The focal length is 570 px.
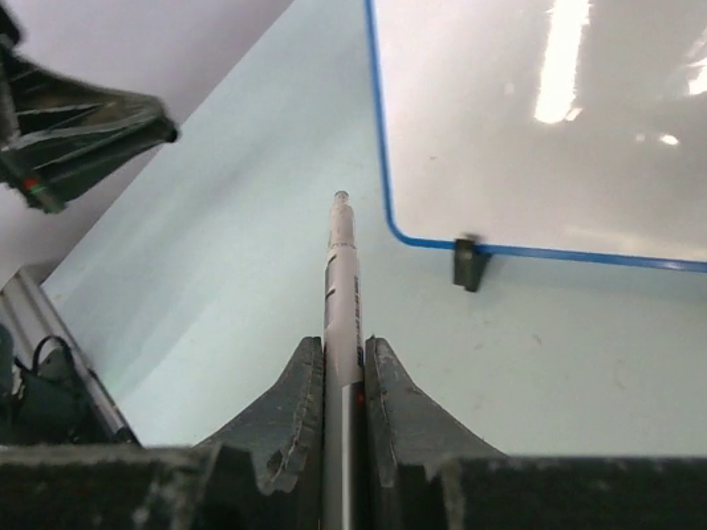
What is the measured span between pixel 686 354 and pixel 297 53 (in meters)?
0.544

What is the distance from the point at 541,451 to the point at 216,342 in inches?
11.23

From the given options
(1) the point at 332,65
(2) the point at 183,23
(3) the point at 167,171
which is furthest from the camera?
(2) the point at 183,23

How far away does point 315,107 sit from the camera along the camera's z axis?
60.7 centimetres

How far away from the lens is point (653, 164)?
0.307m

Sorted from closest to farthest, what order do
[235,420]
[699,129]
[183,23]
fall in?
[235,420]
[699,129]
[183,23]

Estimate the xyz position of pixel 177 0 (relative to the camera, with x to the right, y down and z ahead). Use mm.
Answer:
(-220, -329, 718)

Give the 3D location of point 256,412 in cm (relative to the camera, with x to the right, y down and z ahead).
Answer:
(-1.6, 2.5, 9.4)

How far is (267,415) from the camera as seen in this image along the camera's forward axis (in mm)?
92

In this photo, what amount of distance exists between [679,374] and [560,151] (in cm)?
13.9

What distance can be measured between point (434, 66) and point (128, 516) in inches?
14.32

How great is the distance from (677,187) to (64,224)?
2.320 ft

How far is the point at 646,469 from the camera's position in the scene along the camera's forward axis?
1.32 inches

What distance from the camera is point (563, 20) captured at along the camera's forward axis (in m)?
0.311

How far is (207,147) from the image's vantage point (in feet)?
2.200

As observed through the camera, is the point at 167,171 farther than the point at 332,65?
Yes

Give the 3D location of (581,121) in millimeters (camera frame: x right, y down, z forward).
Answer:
(127, -80, 321)

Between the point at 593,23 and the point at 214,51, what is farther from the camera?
the point at 214,51

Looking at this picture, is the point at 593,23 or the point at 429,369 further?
the point at 429,369

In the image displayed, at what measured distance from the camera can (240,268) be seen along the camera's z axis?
1.729ft

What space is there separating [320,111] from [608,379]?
0.400 metres

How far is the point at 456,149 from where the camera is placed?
0.370m

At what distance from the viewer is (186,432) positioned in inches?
17.75
